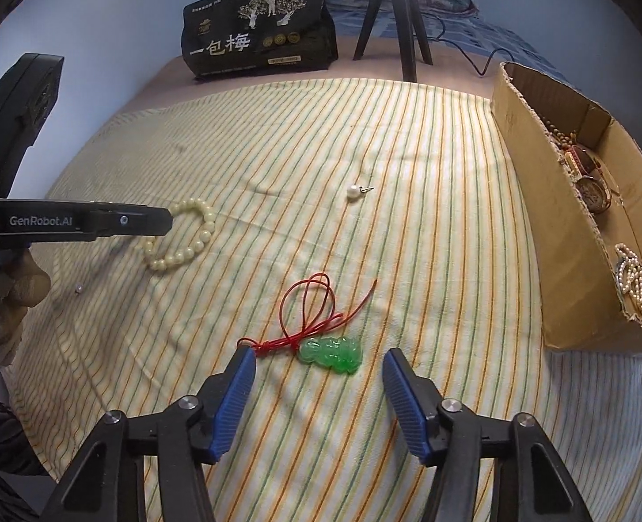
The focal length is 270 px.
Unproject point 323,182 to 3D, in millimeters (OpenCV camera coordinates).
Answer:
(2, -53, 178)

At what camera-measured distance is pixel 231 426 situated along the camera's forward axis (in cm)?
7.4

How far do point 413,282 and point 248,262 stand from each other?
3.64 inches

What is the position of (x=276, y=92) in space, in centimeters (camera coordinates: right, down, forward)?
(-4.9, -19.4, 26.6)

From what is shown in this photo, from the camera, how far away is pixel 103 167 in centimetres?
26.1

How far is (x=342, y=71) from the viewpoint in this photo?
29.3cm

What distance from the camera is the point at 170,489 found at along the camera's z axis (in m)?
0.036

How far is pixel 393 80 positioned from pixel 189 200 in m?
0.246

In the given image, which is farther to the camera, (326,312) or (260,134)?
(260,134)

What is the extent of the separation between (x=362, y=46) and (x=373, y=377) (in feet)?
1.371

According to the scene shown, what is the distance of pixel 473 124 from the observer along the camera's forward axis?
0.663 ft

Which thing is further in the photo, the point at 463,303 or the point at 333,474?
the point at 463,303

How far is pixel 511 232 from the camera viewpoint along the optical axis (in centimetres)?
14.2

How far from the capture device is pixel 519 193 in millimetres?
157

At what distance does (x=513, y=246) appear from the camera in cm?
13.7

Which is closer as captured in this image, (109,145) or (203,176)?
(203,176)

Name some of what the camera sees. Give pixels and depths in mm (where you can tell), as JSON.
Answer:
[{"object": "tiny bead", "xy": [77, 288]}, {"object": "black snack bag", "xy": [260, 29]}, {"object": "pearl strand", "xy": [633, 276]}, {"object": "open cardboard box", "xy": [529, 184], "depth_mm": 137}, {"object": "red cord", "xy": [308, 307]}, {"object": "green jade pendant", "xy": [331, 354], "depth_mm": 123}]
